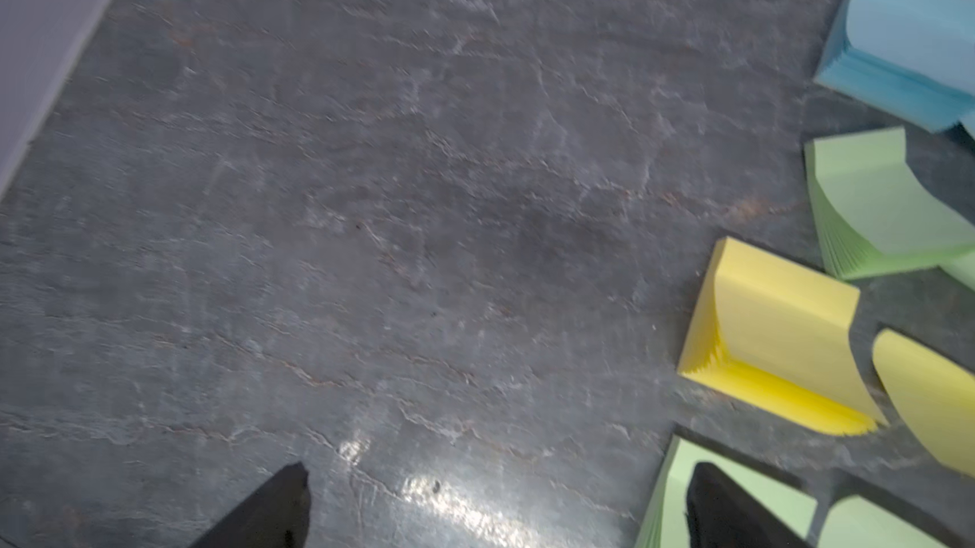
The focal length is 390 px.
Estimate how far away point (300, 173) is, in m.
0.23
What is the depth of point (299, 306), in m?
0.23
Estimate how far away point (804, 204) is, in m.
0.23
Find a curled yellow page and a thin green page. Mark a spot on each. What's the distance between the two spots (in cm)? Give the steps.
Curled yellow page: pixel (768, 337), depth ~ 19.4 cm
Thin green page: pixel (886, 227), depth ~ 20.0 cm
Offset in the image plane ~ 8.4 cm
Depth offset = 20.0 - 19.4 = 0.6 cm
Distance = sqrt(offset in the image plane**2 + depth offset**2) = sqrt(8.4**2 + 0.6**2) = 8.4 cm
